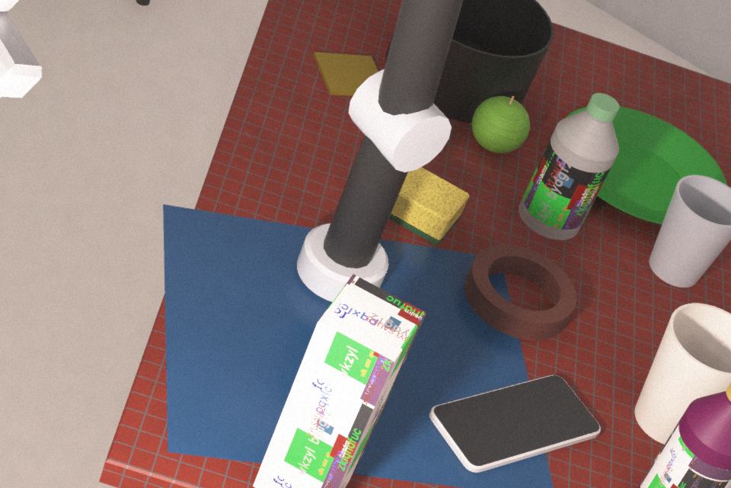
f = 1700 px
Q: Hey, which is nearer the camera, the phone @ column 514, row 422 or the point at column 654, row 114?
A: The phone @ column 514, row 422
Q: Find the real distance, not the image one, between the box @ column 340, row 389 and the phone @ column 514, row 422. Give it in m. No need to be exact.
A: 0.3 m
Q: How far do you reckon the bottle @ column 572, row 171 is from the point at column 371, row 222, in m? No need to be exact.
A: 0.3 m
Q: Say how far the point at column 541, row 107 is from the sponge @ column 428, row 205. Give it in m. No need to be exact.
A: 0.3 m
